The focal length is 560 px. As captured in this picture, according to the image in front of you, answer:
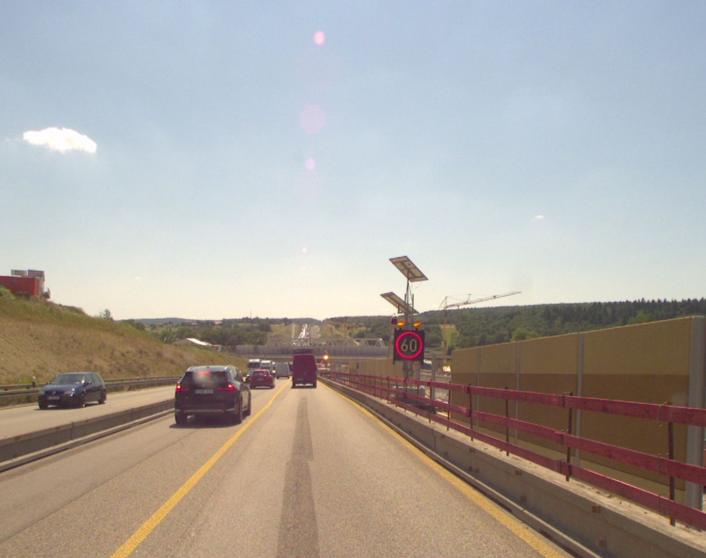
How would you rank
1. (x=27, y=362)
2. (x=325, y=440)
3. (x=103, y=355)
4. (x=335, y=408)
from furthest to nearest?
(x=103, y=355), (x=27, y=362), (x=335, y=408), (x=325, y=440)

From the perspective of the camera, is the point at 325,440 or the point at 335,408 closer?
the point at 325,440

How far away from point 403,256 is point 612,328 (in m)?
11.2

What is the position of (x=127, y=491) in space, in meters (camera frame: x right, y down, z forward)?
(-2.78, 2.57, 6.43)

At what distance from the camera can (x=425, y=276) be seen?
87.9ft

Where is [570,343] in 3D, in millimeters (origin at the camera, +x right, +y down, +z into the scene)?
(6765, 2066, 18399)

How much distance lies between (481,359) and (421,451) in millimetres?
17963

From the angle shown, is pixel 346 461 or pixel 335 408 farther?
pixel 335 408

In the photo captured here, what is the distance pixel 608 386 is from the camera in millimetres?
16014

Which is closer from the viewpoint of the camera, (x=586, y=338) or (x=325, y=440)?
(x=325, y=440)

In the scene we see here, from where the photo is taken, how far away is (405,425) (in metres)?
12.3

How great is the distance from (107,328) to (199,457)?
69.1m

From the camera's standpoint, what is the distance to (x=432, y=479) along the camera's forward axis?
291 inches

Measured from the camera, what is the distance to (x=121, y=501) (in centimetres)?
591

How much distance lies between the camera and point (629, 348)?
15201mm

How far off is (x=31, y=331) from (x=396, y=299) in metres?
34.0

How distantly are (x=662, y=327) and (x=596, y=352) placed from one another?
9.82 feet

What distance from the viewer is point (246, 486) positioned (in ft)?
22.4

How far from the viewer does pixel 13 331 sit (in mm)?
41004

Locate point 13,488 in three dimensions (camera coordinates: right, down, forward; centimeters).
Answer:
(-434, 261, 652)

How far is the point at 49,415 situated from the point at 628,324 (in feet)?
59.5

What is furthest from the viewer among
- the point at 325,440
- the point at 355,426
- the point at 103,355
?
the point at 103,355

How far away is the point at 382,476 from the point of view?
7.65 metres
